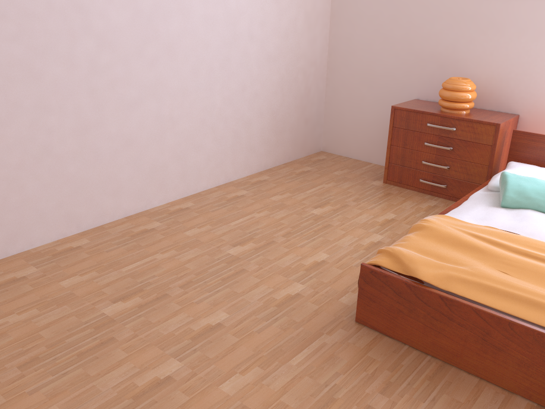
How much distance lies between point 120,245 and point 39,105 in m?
0.88

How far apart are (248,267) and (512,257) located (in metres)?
1.31

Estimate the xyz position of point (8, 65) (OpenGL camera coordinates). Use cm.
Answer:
(-131, 69, -263)

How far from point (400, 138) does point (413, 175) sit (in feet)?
0.97

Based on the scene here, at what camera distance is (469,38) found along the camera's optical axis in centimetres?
387

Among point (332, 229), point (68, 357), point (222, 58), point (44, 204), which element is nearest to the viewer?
point (68, 357)

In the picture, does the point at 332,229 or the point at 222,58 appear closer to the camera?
the point at 332,229

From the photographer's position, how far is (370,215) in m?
3.57

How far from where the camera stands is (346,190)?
13.2 feet

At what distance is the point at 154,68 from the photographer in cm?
330

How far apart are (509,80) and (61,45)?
9.80 feet

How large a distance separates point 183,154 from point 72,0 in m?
1.23

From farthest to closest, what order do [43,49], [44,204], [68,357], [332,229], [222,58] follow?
[222,58]
[332,229]
[44,204]
[43,49]
[68,357]

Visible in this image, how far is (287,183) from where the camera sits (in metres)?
4.13

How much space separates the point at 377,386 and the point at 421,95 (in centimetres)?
284

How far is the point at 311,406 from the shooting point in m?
1.90

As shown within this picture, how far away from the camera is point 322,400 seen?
76.0 inches

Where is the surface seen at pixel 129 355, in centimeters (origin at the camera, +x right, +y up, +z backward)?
(-58, -61, -214)

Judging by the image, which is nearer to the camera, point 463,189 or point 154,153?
point 154,153

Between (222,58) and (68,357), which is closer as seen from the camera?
(68,357)

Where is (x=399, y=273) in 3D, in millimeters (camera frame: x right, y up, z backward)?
(545, -294, -2257)

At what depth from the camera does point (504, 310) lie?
196cm

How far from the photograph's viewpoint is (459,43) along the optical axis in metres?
3.93
